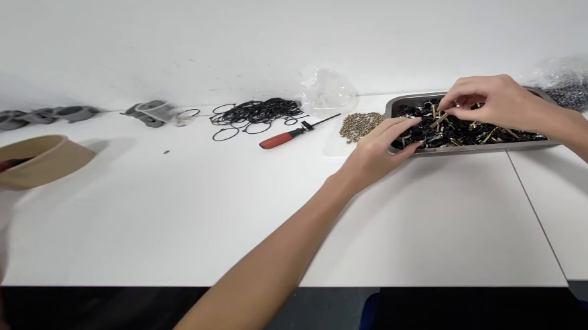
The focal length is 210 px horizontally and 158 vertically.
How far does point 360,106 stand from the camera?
50.2 cm

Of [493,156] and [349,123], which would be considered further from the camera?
[349,123]

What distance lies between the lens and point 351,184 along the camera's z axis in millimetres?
268

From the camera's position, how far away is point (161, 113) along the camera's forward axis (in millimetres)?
802

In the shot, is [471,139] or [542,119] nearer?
[542,119]

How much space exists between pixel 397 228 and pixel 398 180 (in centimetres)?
9.2

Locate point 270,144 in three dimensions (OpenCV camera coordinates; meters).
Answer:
(-0.043, -0.054, 0.497)

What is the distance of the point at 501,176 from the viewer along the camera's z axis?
0.722ft

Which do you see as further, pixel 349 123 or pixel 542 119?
pixel 349 123

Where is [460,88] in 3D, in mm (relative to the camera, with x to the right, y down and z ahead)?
(160, -109, 176)

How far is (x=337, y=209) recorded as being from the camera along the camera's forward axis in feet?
0.913

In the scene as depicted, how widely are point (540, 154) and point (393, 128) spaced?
0.847 ft

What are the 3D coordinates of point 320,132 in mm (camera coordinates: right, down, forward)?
(44, -87, 478)

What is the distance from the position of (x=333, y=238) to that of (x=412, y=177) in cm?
14.8

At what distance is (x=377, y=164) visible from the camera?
252mm

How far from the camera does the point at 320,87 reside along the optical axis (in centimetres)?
50.7

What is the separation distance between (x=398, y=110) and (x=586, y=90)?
1.180 feet

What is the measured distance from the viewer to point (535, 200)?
180 millimetres

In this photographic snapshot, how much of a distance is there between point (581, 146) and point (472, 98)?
0.475 ft

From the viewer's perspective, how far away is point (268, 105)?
0.643m

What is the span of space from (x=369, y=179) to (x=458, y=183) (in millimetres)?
131
